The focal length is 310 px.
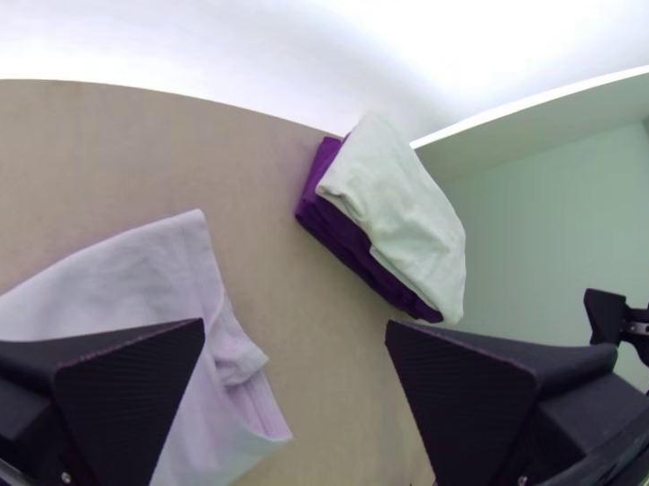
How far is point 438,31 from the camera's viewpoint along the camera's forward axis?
35.4cm

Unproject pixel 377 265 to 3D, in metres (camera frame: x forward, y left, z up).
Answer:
(0.402, -0.069, -0.029)

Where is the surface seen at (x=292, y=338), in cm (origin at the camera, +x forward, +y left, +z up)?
(31.9, 3.3, -10.2)

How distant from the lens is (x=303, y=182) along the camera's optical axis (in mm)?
395

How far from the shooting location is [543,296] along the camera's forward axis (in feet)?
4.525

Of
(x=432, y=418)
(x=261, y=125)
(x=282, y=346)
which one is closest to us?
(x=432, y=418)

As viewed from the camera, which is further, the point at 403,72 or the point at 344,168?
the point at 403,72

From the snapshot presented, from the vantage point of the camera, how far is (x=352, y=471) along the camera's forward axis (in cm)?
34.3

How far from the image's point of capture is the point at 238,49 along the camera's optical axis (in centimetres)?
31.1

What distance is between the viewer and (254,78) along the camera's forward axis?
36.9cm

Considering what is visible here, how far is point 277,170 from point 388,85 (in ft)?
0.975

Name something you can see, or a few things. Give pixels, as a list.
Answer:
- shirt (117, 289)

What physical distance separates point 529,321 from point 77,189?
1882mm

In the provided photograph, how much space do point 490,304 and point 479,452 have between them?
5.909ft

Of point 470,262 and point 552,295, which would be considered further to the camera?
point 470,262

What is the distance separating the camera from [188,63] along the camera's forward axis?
291 millimetres

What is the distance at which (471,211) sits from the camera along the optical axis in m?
1.640

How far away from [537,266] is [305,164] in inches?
62.30
